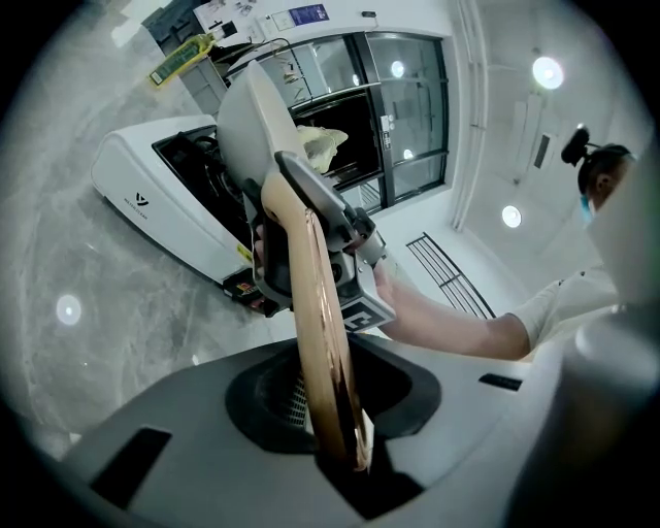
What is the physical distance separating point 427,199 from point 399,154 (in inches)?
49.99

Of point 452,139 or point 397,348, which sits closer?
point 397,348

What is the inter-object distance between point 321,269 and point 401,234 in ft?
13.656

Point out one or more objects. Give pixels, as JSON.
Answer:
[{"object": "stove", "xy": [156, 195]}, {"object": "pan", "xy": [253, 114]}]

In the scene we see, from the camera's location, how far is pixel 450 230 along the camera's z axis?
3.754 metres

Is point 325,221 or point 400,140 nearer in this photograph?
point 325,221

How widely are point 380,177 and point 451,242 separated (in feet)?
8.615

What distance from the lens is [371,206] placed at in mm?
3414

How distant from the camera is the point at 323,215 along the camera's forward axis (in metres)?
0.140

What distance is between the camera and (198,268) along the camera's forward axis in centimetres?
15.9

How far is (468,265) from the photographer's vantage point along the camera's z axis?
3.091 m

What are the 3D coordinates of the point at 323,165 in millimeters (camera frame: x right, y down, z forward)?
(-74, -1057, 1527)

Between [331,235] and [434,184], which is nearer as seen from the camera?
[331,235]

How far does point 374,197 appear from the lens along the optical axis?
3.262 meters

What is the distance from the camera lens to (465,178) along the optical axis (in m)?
2.758

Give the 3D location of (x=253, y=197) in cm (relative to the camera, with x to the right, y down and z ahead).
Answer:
(-6.5, -5.5, 11.8)

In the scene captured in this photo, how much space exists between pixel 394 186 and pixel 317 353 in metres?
3.676

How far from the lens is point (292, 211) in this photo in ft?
0.361
